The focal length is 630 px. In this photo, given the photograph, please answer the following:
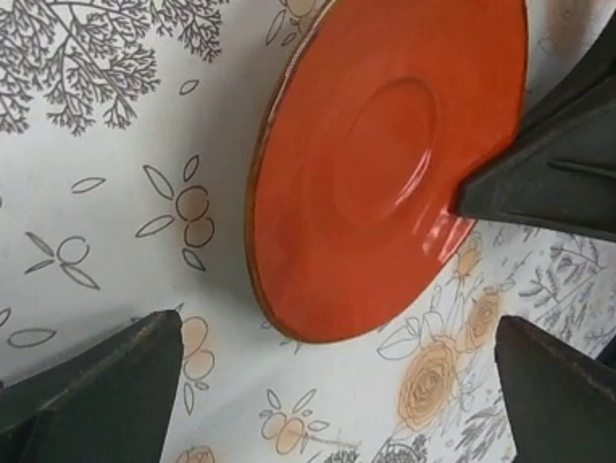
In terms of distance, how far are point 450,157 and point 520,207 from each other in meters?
0.036

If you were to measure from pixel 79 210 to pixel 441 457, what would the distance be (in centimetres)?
21.3

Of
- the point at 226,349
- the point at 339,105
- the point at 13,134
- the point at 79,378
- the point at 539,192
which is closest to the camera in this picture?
the point at 79,378

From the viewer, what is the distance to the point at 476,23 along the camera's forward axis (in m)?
0.176

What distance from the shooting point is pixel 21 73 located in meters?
0.127

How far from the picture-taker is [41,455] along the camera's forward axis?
0.274 ft

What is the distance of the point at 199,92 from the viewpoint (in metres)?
0.154

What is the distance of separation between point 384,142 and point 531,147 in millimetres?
61

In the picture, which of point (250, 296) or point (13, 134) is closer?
point (13, 134)

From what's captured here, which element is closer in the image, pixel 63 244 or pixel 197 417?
pixel 63 244

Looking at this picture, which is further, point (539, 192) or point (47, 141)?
point (539, 192)

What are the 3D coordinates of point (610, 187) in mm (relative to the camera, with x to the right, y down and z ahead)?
(111, -16, 226)

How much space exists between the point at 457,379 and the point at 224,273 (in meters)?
0.148

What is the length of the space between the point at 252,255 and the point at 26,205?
0.161 ft

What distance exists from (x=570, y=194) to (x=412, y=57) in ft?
0.301

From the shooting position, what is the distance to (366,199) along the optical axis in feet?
0.612

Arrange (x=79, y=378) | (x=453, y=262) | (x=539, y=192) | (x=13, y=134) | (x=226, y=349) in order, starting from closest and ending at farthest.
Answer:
(x=79, y=378) < (x=13, y=134) < (x=226, y=349) < (x=539, y=192) < (x=453, y=262)

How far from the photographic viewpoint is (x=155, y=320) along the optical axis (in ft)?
0.462

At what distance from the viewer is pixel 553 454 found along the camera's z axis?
0.348ft

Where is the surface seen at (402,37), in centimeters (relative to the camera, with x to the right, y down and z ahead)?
(2.4, -4.9, 16.1)

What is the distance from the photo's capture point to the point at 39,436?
83 mm

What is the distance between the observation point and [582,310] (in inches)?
14.31

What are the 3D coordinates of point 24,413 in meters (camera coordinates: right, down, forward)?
(-0.039, 0.025, 0.089)
